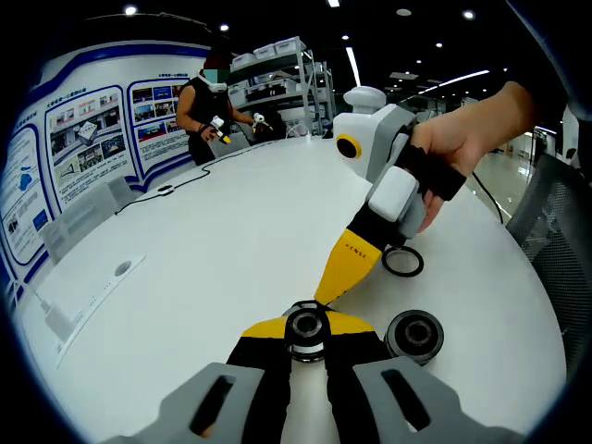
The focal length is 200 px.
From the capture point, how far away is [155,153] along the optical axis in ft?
5.125

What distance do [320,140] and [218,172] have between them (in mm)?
700

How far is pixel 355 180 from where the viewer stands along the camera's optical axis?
403 millimetres

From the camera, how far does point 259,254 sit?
0.223 meters

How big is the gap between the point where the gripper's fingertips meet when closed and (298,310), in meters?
0.013

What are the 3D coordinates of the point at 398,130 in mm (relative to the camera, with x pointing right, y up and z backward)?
(78, 78, -132)

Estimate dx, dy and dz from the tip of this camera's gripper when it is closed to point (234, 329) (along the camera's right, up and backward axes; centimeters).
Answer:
(-5.9, -2.6, -2.2)

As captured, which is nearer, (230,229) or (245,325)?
(245,325)

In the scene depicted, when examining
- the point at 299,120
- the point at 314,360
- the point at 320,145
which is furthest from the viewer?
the point at 299,120

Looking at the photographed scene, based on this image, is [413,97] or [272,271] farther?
[413,97]

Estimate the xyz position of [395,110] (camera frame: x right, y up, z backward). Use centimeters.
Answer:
(8.3, 10.3, -13.8)

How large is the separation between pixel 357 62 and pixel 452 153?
5833mm

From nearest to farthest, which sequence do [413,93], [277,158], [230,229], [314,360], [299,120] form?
[314,360] < [230,229] < [277,158] < [299,120] < [413,93]

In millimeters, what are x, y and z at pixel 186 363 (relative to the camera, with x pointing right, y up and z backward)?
(-92, -109, -106)

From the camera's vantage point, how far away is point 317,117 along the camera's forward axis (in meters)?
2.758

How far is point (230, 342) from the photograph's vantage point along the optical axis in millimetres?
127

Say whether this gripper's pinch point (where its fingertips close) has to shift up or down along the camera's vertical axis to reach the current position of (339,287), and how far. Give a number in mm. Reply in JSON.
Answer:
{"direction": "up", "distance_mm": 21}

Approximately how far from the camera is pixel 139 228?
351 mm

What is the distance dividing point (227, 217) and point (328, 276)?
256 millimetres

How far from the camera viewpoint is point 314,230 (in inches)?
9.97

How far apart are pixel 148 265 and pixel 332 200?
1.042 ft

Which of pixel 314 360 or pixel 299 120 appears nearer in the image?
pixel 314 360

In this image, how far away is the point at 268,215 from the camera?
310 mm

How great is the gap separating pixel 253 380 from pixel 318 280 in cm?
13.4

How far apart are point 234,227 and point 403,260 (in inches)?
9.35

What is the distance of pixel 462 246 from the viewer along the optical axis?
0.588ft

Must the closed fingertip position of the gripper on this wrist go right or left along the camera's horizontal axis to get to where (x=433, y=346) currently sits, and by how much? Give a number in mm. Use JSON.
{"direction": "right", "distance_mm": 78}
